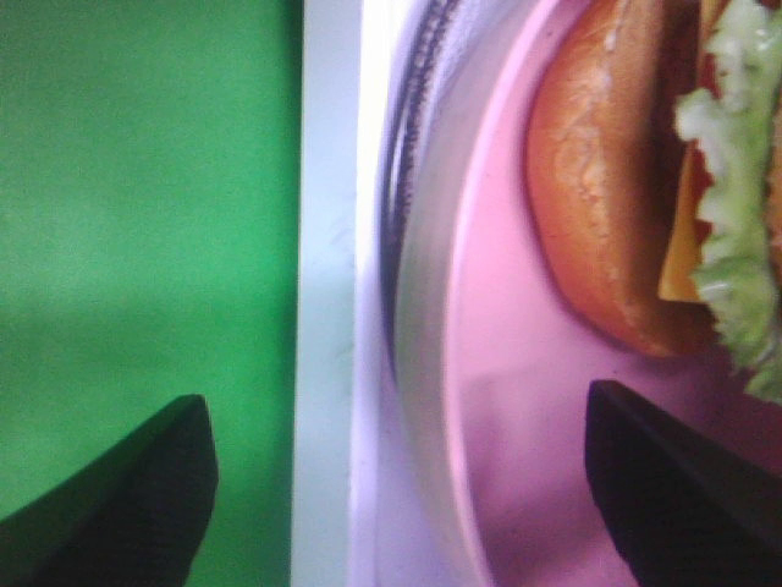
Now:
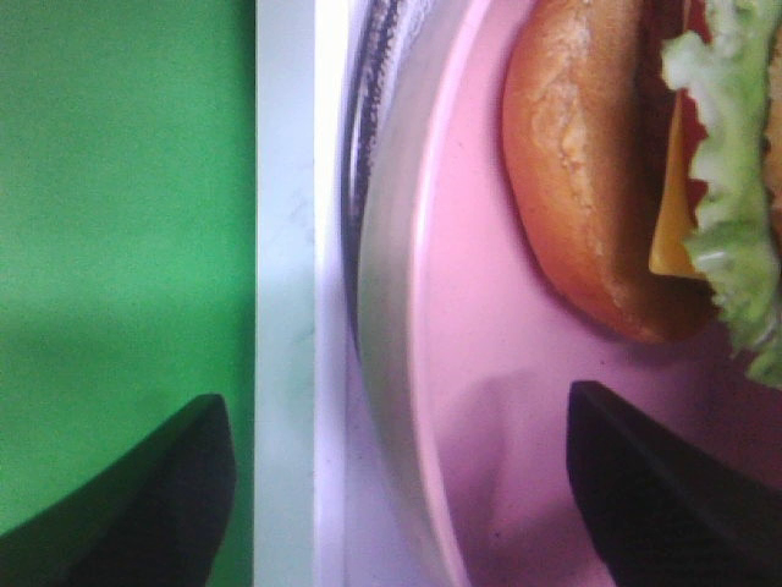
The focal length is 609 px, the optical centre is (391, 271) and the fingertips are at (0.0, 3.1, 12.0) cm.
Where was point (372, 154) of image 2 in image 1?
[411, 186]
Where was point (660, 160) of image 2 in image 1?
[672, 199]
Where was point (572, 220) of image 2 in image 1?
[590, 247]
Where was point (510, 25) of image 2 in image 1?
[538, 63]
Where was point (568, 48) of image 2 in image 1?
[590, 93]
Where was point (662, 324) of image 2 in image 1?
[672, 341]
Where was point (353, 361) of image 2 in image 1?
[388, 376]
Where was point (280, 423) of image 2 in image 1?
[319, 425]
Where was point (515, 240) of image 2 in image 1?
[537, 262]
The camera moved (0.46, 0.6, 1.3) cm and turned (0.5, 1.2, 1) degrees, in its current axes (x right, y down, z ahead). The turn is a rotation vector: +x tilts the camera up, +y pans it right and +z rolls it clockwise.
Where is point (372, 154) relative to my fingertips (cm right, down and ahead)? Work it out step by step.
Same point in image 1: (411, 186)
Lens distortion: small
With the camera's turn undone = (411, 186) rotated by (-0.5, -1.2, -1) degrees = (397, 191)
Parallax in y = 191 - 154 = 37 px
Pixels from centre = 191 - 271 = -80 px
Depth = (focal length * move down - pixels from centre * move ahead) / parallax = (609 * 0.6 - (-80) * 1.3) / 37 = (365.4 - (-104)) / 37 = 469.4 / 37 = 12.7 cm
Right of the camera = (x - centre x) * depth / focal length = (372 - 391) * 12.7 / 609 = -0.4 cm
Down from the camera = (y - centre y) * depth / focal length = (154 - 271) * 12.7 / 609 = -2.4 cm
Offset = (right, down, depth) - fingertips = (-0.4, -2.4, 12.7) - (0.0, 3.1, 12.0) = (-0.4, -5.5, 0.7) cm
Would closing now pinch that exact spot? no
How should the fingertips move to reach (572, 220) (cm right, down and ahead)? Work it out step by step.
Same point in image 1: (590, 247)
Lens distortion: small
With the camera's turn undone = (590, 247) rotated by (-0.5, -1.2, -1) degrees = (576, 249)
Parallax in y = 249 - 220 = 29 px
Pixels from centre = 249 - 271 = -22 px
Depth = (focal length * move down - pixels from centre * move ahead) / parallax = (609 * 0.6 - (-22) * 1.3) / 29 = (365.4 - (-28.6)) / 29 = 394 / 29 = 13.6 cm
Right of the camera = (x - centre x) * depth / focal length = (572 - 391) * 13.6 / 609 = 4.0 cm
Down from the camera = (y - centre y) * depth / focal length = (220 - 271) * 13.6 / 609 = -1.1 cm
Offset = (right, down, depth) - fingertips = (4.0, -1.1, 13.6) - (0.0, 3.1, 12.0) = (4.0, -4.2, 1.6) cm
Would closing now pinch that exact spot? no
